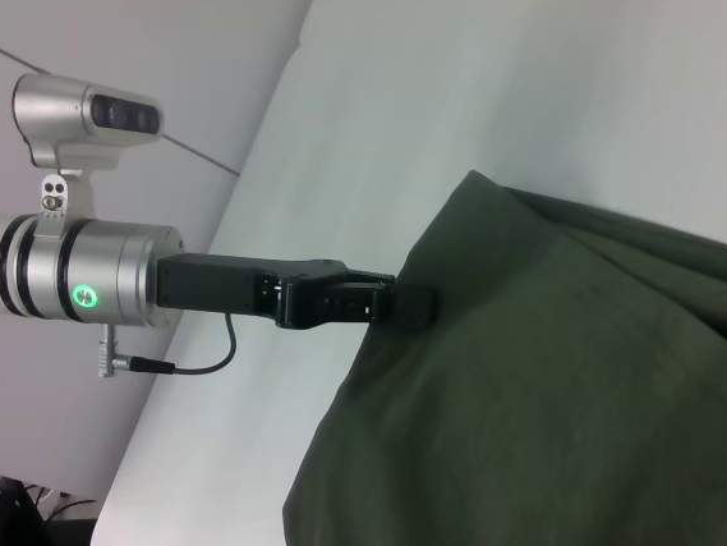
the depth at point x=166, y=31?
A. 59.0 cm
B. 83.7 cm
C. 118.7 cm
B.
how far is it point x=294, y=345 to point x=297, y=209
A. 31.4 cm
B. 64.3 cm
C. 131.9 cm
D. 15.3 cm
D.
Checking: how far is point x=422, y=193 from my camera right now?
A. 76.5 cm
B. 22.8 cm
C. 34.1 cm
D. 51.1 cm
D.
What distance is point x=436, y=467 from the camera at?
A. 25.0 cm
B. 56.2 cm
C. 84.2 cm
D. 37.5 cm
D.
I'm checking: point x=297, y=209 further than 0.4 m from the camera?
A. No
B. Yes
B.
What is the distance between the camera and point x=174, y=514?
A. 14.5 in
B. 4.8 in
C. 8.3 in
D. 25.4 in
D.
